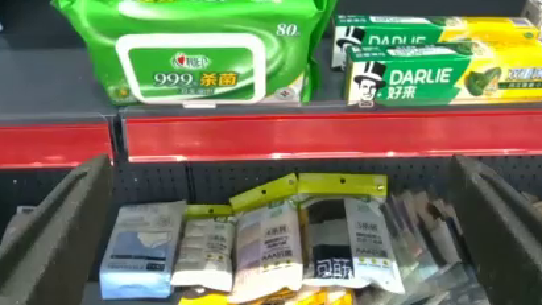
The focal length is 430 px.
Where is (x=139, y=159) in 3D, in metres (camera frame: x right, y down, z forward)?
(-0.119, 0.006, 0.381)

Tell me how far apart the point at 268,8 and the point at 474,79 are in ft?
0.643

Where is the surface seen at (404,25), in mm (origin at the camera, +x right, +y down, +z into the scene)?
(122, -116, 420)

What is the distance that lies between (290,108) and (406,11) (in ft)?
0.923

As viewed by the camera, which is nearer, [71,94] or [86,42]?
[86,42]

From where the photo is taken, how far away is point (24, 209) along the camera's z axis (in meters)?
0.824

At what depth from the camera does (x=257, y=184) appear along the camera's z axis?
836 mm

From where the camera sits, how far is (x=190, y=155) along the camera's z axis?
386 mm

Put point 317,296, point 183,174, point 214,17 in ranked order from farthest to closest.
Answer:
point 183,174
point 317,296
point 214,17

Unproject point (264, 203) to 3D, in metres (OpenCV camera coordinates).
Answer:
(-0.014, 0.095, 0.792)

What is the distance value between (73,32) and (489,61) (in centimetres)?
45.4

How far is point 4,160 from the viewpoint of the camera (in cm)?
38.8

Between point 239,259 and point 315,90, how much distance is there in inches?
16.41

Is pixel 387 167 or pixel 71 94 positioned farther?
pixel 387 167

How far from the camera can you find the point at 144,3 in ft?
1.040

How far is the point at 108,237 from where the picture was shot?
0.796 metres

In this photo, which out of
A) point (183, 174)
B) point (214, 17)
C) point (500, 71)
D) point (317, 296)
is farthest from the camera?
point (183, 174)

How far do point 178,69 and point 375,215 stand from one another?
1.677ft

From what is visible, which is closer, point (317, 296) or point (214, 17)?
point (214, 17)

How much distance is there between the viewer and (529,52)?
0.392 meters

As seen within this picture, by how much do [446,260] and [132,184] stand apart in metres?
0.589

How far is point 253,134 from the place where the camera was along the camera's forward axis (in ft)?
1.260

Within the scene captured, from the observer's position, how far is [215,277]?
69.8cm
